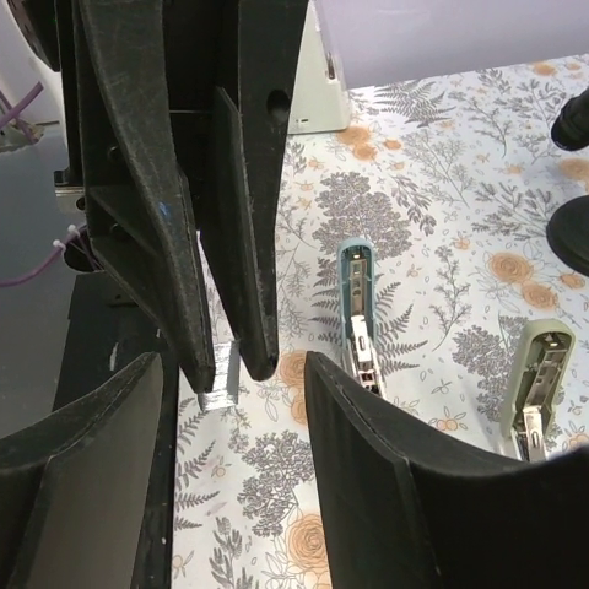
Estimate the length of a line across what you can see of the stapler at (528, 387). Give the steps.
True span ≈ 3.3 cm
Endpoints: (509, 382), (555, 394)
Span in the image = √((555 - 509)² + (394 - 382)²) = 48 px
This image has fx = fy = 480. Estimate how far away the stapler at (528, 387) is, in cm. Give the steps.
Depth = focal length × true span / span in the image = 480 × 3.3 / 48 = 33.0 cm
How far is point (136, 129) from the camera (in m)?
0.13
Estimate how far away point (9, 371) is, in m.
0.49
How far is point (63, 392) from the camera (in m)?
0.47
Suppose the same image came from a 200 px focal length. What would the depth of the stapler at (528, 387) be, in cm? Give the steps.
Depth = focal length × true span / span in the image = 200 × 3.3 / 48 = 13.8 cm
